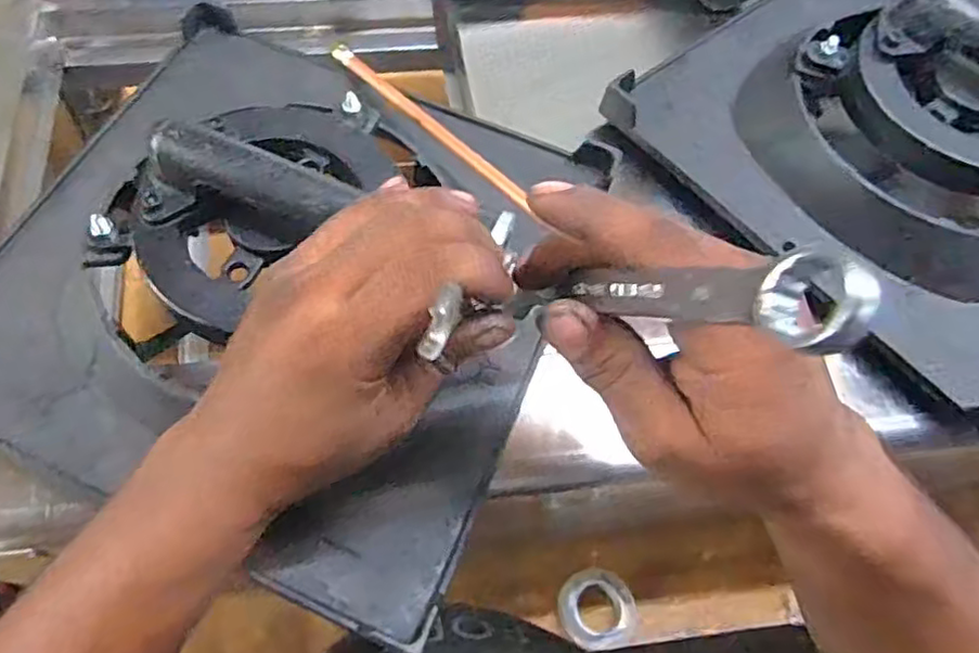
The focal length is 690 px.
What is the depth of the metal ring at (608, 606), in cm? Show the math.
Edges: (556, 611), (638, 611)
True size ≈ 7.1 cm
Size in pixels = 638 - 556 = 82 px
Depth = focal length * true size / size in pixels = 690 * 7.1 / 82 = 59.7 cm
